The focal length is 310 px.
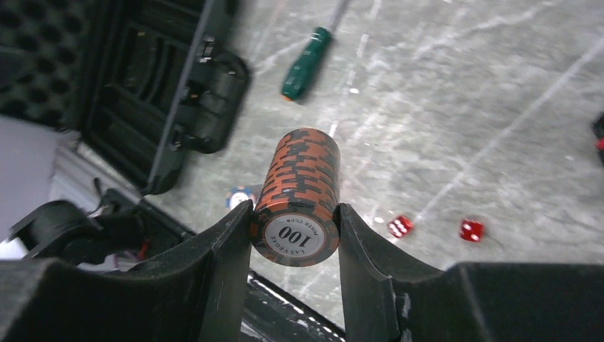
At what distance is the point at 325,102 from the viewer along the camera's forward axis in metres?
0.358

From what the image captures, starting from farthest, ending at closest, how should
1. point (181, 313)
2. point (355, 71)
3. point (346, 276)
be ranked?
1. point (355, 71)
2. point (346, 276)
3. point (181, 313)

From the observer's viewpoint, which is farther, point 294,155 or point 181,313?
point 294,155

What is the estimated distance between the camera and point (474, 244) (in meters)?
0.288

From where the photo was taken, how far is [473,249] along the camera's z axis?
0.947ft

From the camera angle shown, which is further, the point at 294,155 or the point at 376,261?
the point at 294,155

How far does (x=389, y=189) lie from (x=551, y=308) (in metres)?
0.301

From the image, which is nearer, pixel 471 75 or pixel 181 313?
pixel 181 313

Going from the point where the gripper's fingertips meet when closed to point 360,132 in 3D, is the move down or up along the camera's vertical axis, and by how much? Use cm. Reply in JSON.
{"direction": "up", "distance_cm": 5.9}

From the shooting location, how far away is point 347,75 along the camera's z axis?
34.4cm

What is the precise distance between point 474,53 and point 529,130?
85 millimetres

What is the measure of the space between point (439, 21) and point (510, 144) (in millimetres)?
136

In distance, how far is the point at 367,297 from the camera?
0.075m

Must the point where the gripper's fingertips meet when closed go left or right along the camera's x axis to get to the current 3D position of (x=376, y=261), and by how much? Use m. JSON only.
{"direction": "right", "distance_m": 0.023}

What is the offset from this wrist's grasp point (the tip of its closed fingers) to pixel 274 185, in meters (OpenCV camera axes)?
(-0.009, -0.012, -0.012)

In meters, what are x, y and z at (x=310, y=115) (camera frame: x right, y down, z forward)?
(0.003, -0.064, 0.366)

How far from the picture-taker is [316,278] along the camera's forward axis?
14.36 inches

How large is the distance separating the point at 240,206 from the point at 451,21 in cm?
28.2

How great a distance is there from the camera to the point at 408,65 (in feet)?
1.030

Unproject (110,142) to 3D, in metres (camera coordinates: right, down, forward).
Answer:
(-0.326, -0.045, 0.509)

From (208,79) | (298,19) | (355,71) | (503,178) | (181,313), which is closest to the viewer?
(181,313)

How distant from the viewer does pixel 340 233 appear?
13.2 centimetres

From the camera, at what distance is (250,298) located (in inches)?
16.11

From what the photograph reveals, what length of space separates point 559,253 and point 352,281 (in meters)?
0.257

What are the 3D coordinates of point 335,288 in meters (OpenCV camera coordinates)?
(0.032, 0.137, 0.354)

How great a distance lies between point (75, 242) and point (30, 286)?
0.449 metres

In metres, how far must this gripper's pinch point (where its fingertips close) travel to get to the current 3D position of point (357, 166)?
0.201
